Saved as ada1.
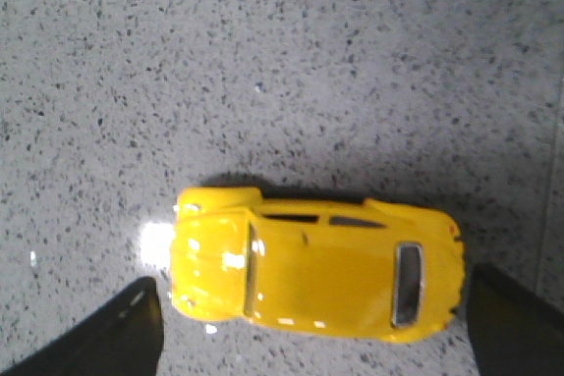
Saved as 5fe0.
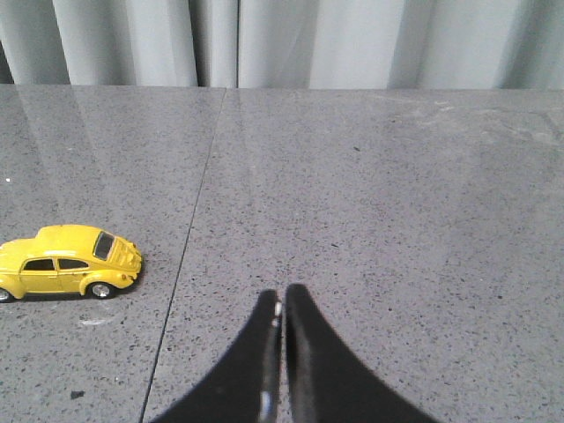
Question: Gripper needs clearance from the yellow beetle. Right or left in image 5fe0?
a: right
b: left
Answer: a

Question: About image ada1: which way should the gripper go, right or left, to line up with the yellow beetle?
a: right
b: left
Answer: a

